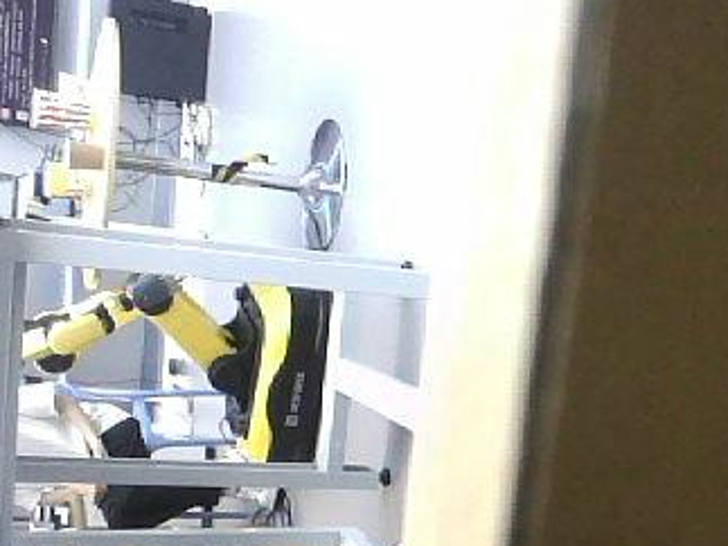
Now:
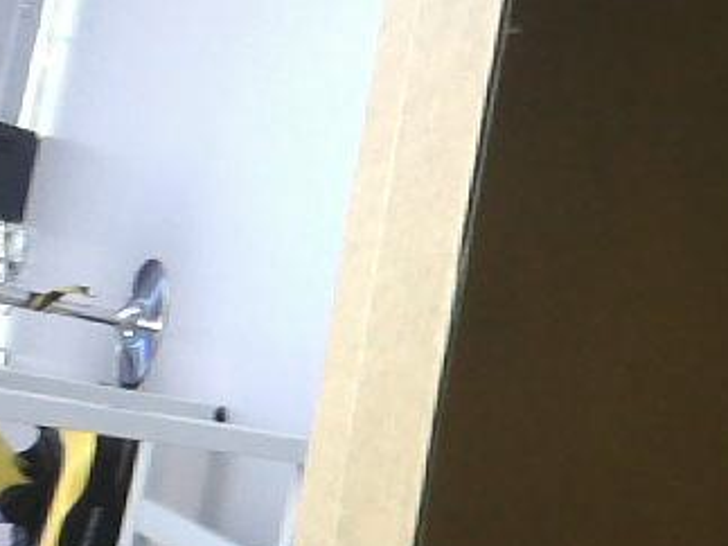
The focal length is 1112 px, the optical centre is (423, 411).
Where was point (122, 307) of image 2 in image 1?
[303, 173]
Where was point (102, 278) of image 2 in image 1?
[281, 145]
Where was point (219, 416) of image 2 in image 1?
[406, 266]
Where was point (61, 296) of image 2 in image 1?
[244, 166]
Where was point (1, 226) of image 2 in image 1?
[186, 109]
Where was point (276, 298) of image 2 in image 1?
[453, 137]
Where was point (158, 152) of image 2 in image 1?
[324, 3]
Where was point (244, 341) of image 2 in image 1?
[425, 187]
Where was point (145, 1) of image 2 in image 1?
out of view
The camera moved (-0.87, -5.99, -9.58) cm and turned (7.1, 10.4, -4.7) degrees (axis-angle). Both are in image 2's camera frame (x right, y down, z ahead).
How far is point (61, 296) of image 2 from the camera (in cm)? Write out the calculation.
Same point in image 1: (244, 166)
Lens distortion: small
Without the rotation = (244, 166) rotated by (-7.1, -10.4, 4.7) degrees = (50, 277)
Shift in y = 277 - 296 = -19 px
Pixels from centre = 277 - 411 = -134 px
Depth = (focal length * move down - pixels from centre * move ahead) / shift = (1112 * (-5.99) - (-134) * (-9.58)) / (-19) = (-6660.88 - 1283.72) / (-19) = -7944.6 / (-19) = 418.1 cm
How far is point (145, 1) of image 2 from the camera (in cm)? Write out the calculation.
Same point in image 1: out of view, so can't triangulate
Depth: about 473.5 cm
